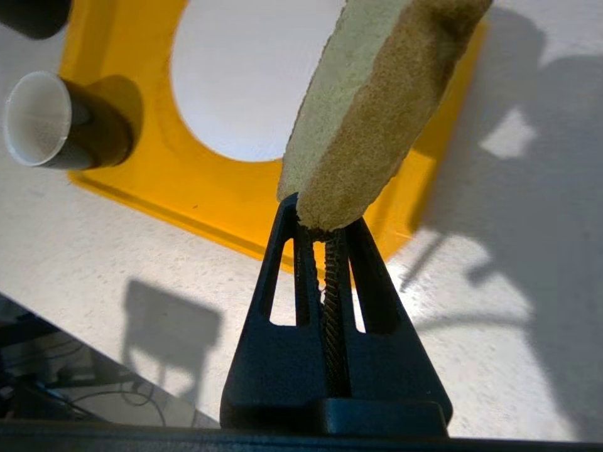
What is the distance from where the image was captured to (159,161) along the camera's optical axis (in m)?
0.437

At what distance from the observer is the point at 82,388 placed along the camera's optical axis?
1468 mm

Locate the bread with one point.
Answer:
(369, 107)

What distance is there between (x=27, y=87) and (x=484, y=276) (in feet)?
1.487

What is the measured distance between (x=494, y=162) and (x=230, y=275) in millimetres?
260

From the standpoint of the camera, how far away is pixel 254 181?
40.1cm

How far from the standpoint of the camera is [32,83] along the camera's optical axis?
0.380m

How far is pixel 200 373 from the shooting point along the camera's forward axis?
0.425m

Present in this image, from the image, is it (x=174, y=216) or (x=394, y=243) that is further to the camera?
(x=174, y=216)

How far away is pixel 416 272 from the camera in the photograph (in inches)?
13.98

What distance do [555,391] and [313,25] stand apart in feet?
1.190

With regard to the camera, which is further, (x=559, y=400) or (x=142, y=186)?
(x=142, y=186)

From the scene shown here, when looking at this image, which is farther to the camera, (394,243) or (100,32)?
(100,32)

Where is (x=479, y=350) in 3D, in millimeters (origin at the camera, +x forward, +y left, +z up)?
(340, -145, -102)

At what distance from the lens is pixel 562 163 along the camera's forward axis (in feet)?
1.051

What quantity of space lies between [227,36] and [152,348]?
0.340 meters

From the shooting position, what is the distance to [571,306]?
319 millimetres

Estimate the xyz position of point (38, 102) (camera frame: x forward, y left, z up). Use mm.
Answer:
(399, 268, 126)
